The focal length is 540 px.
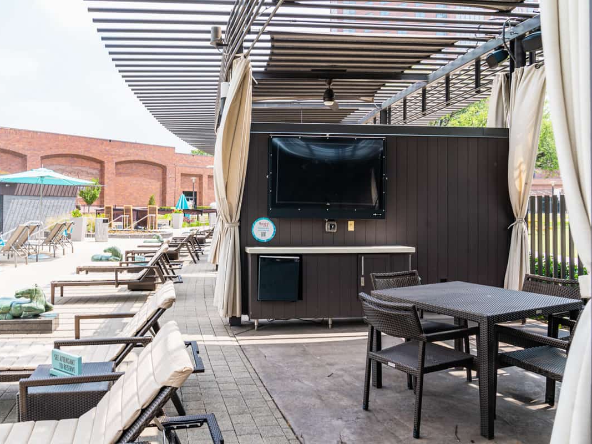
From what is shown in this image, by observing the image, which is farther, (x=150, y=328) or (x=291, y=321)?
(x=291, y=321)

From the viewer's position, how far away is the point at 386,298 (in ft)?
13.4

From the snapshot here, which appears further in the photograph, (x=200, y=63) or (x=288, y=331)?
(x=200, y=63)

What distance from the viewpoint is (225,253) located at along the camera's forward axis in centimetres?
643

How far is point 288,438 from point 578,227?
2.26 m

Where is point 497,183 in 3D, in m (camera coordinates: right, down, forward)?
(2.60, -0.50, 7.02)

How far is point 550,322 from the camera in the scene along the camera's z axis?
3.99m

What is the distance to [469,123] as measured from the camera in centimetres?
2908

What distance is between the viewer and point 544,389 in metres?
4.18

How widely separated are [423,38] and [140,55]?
12.6 feet

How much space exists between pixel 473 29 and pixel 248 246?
3.92 m

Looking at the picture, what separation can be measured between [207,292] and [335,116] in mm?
5673

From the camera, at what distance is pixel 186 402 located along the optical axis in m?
3.84

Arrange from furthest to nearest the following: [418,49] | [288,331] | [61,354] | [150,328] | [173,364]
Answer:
[418,49] > [288,331] > [150,328] > [61,354] > [173,364]

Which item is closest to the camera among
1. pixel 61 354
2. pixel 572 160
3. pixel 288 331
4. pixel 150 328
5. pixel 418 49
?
pixel 572 160

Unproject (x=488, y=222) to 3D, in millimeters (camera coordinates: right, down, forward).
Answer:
(2475, 4, 7006)

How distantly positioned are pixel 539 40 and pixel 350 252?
3276mm

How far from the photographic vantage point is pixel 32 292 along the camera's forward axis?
16.4 feet

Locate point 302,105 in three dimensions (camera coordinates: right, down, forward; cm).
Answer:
(12, -234, 1091)

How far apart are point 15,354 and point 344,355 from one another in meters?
2.84

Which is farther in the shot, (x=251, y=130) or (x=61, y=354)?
(x=251, y=130)

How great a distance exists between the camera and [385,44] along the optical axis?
7253mm

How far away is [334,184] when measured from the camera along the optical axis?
6592 millimetres
